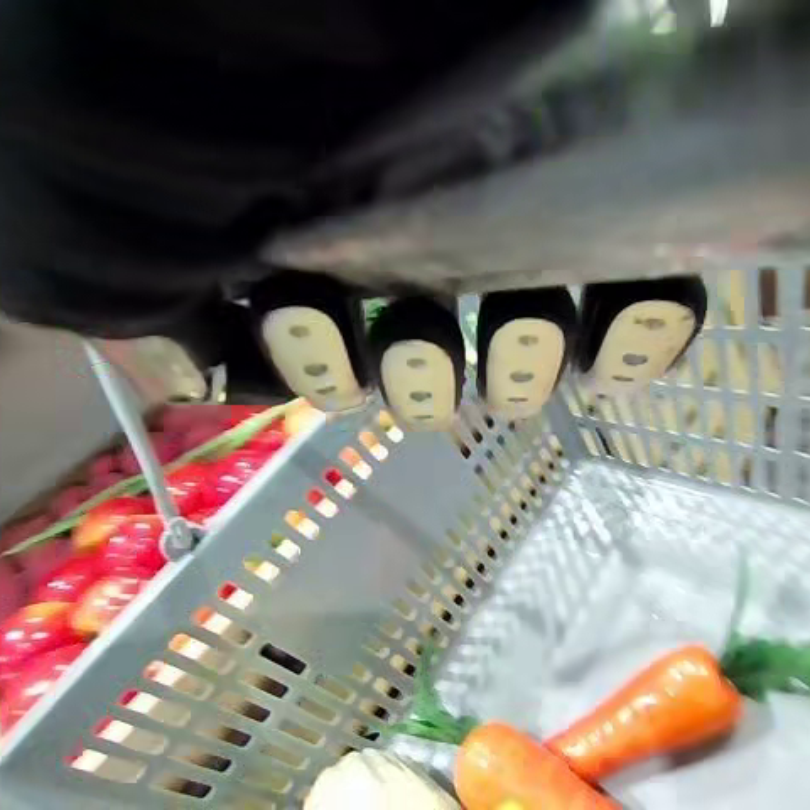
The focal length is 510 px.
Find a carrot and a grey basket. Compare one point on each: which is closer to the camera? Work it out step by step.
Carrot: pixel (679, 704), depth ≈ 23.3 cm
Grey basket: pixel (562, 544), depth ≈ 34.4 cm
Comparison: 23.3 < 34.4
Closer: carrot
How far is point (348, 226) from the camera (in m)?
0.063
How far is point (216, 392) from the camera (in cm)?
9.2
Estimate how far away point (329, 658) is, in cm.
27.0
